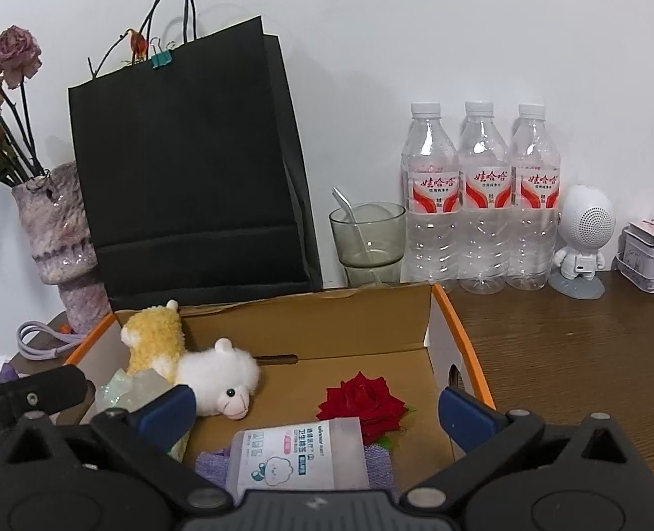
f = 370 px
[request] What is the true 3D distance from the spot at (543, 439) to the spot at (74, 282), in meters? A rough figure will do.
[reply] 0.53 metres
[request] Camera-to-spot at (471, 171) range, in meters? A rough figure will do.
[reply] 0.38 metres
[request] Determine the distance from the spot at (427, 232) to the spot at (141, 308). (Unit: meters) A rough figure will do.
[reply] 0.35 metres
